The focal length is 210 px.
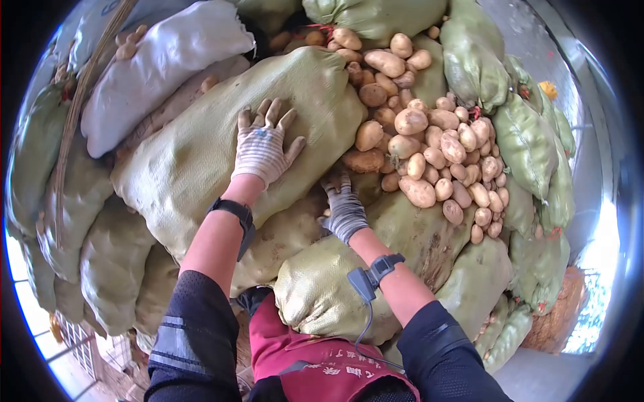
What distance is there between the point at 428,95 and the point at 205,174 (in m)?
0.642

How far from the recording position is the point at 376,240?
1.277 ft

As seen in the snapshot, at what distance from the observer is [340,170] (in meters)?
0.489

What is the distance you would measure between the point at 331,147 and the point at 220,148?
0.712ft

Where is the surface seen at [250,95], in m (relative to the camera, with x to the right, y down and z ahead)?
(-0.137, -0.223, 0.352)

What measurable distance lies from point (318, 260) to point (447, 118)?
0.537 m

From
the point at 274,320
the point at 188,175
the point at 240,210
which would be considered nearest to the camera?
the point at 240,210

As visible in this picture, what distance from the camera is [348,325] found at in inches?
15.89

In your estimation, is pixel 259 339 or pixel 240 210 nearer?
pixel 240 210

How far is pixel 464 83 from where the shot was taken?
0.439 m

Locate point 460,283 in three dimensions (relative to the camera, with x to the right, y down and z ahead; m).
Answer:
(0.436, 0.237, 0.491)

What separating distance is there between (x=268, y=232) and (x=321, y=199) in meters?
0.158

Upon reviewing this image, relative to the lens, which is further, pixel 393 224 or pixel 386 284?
pixel 393 224

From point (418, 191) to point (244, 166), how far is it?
399 mm

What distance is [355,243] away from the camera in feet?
1.311

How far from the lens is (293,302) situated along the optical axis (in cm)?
43.2

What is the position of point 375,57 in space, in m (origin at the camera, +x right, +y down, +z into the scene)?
(0.153, -0.406, 0.437)

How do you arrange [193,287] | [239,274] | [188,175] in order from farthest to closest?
1. [239,274]
2. [188,175]
3. [193,287]

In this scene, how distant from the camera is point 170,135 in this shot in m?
0.317

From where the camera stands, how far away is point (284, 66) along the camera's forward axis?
36.0cm

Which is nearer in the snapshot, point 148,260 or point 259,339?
point 259,339

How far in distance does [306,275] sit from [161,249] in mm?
534

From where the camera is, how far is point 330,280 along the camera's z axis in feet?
1.406
